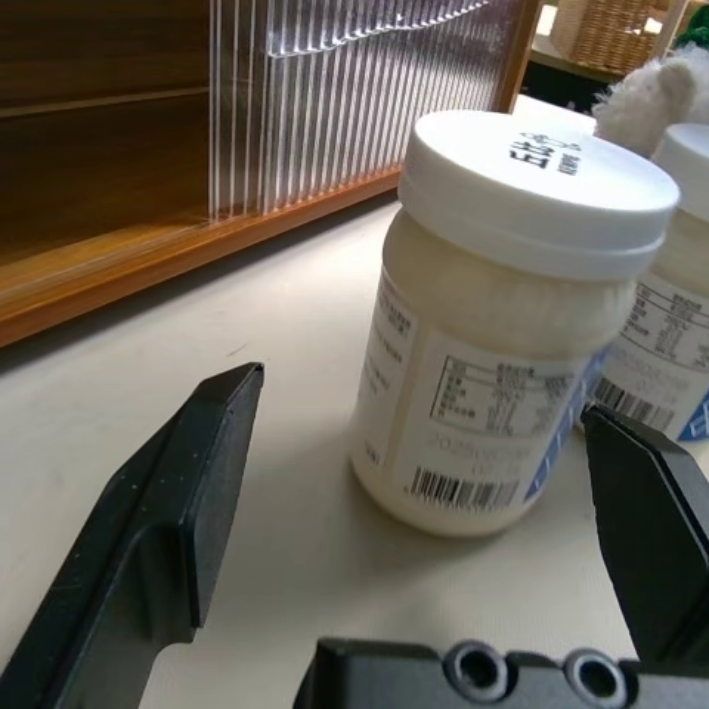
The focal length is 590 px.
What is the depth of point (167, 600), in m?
0.073
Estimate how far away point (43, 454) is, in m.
0.165
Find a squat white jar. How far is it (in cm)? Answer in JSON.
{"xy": [525, 232], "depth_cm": 11.0}
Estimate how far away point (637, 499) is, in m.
0.089
